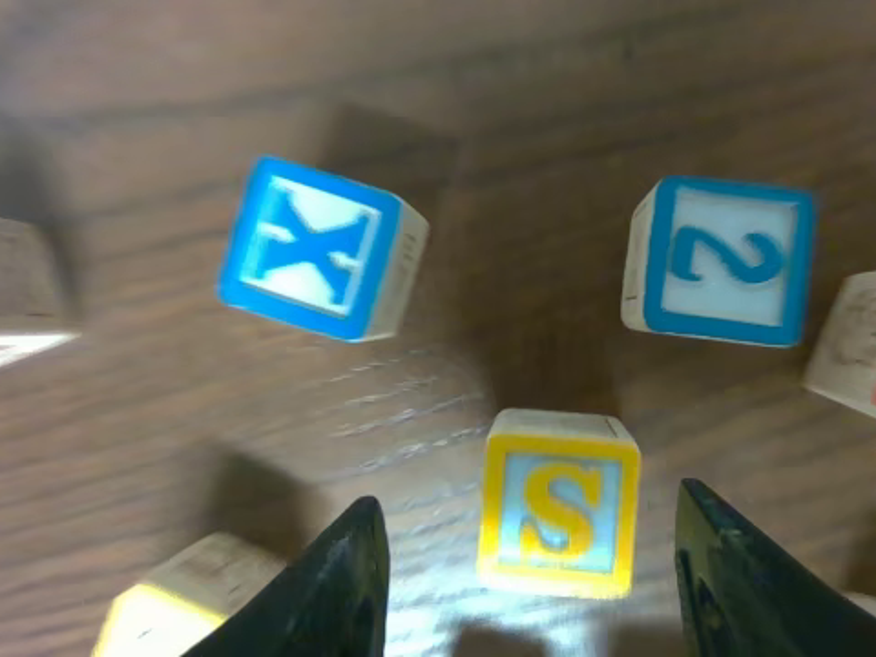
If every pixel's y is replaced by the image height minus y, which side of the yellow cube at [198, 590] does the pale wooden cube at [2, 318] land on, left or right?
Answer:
Left
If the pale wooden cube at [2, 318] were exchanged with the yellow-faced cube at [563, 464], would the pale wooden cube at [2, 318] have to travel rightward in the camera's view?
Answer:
Yes
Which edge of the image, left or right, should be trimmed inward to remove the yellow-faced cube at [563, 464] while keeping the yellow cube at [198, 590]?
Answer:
Right
